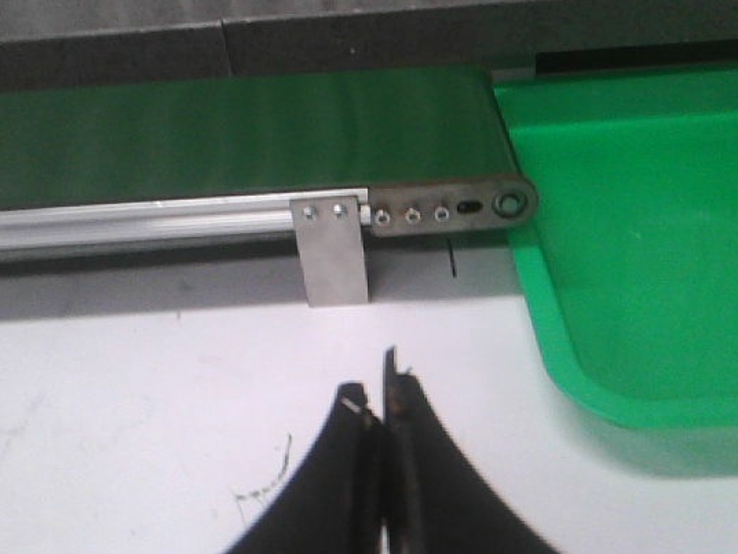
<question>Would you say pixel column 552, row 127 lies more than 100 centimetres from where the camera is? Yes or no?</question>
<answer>No</answer>
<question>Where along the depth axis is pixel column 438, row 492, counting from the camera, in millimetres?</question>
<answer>79 millimetres</answer>
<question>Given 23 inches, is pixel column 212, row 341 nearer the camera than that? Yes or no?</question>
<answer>Yes</answer>
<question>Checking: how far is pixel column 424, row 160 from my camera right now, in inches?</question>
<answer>13.6 inches</answer>
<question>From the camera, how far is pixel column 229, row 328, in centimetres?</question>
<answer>36.3 centimetres</answer>
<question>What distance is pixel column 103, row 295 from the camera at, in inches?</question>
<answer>15.5 inches</answer>
